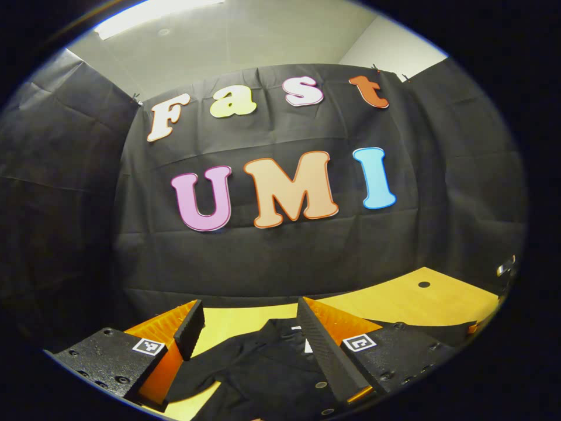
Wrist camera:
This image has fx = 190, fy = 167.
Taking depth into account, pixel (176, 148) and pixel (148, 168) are 19.2 cm apart.
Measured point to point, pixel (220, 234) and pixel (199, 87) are 93.4 cm apart.
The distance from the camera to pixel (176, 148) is 73.7 cm.
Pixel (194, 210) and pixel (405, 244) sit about 92.4 cm from each other.
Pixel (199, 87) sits 75.3 cm from the camera.
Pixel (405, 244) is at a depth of 65.7 cm.
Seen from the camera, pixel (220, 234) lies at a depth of 69.8 cm.
